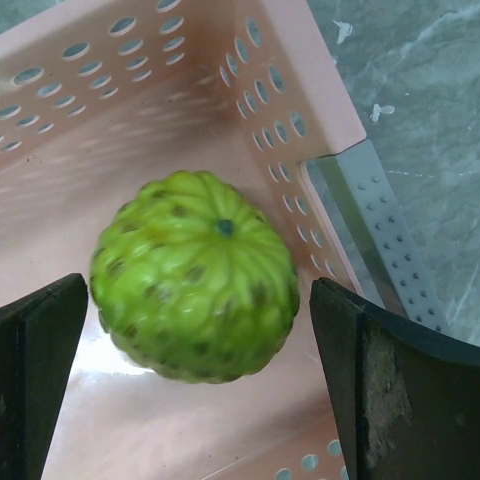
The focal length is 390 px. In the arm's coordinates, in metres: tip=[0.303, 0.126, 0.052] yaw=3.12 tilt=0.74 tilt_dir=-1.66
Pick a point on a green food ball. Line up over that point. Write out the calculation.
Green food ball: pixel (196, 294)
Where the gripper would land: (205, 281)
Offset right in the image: about -0.004 m
Offset up in the image: about 0.005 m, after correcting for the viewing angle (in raw pixels, the point is below the landing spot)
Image right, in the arm's axes = (cos(yaw), sin(yaw)) = (cos(3.12), sin(3.12)) = (-1.000, 0.022)
Image up, in the arm's axes = (-sin(yaw), cos(yaw)) = (-0.022, -1.000)
Move = offset right * image right + offset up * image up = -0.004 * (-1.000, 0.022) + 0.005 * (-0.022, -1.000) = (0.004, -0.005) m
Target = tip + move = (0.303, 0.126) + (0.004, -0.005) = (0.307, 0.121) m
Distance to move = sqrt(0.004^2 + (-0.005)^2) = 0.006 m
Already lined up (within 0.02 m)? 0.006 < 0.02, so yes
